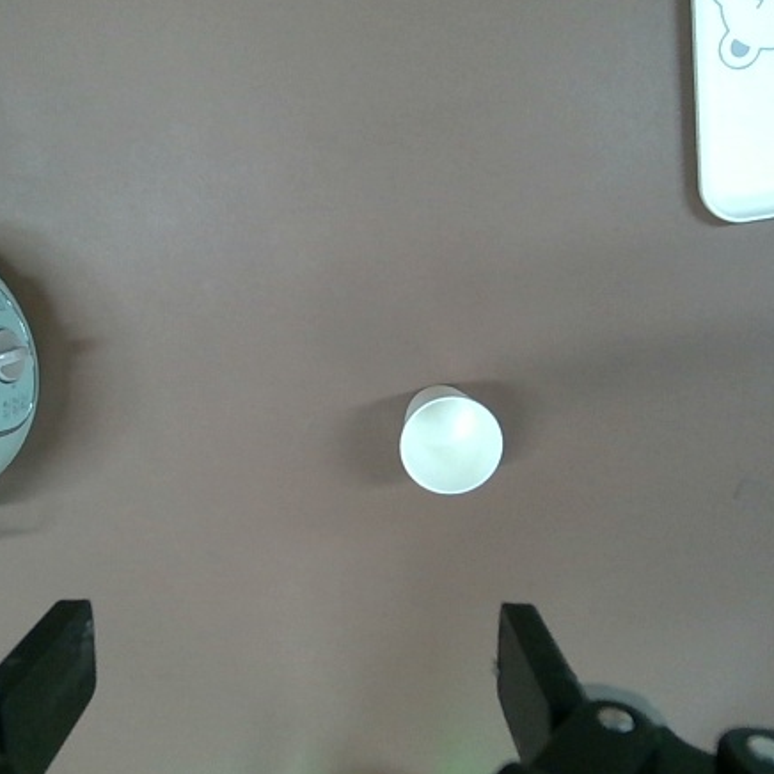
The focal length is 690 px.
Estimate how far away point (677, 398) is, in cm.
58.8
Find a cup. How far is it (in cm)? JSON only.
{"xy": [450, 435], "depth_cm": 51.0}
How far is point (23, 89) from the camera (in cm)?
55.2
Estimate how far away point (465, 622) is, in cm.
64.1
